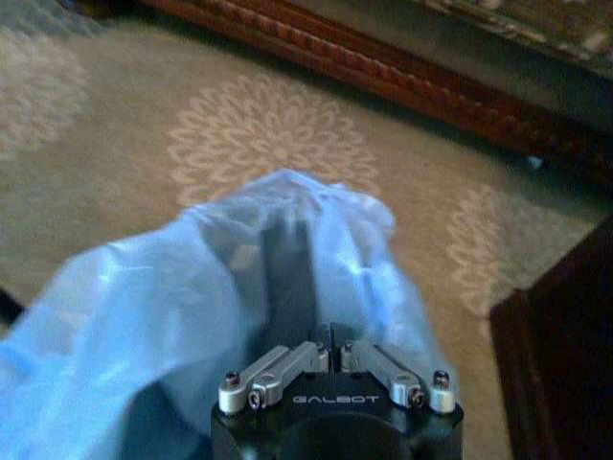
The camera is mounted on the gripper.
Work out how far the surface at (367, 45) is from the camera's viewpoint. 67.0 cm
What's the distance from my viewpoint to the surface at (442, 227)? 67.5 cm
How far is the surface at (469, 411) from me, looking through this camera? 48.7 cm
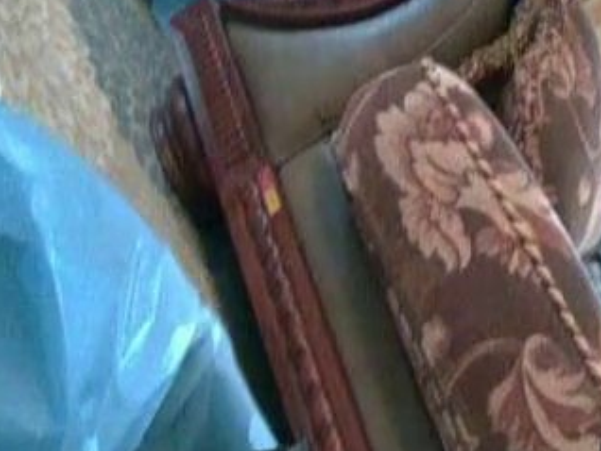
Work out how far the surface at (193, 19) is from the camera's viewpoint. 100.0 cm
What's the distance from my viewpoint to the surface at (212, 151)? 93.4 cm
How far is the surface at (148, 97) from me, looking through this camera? 107.3 cm
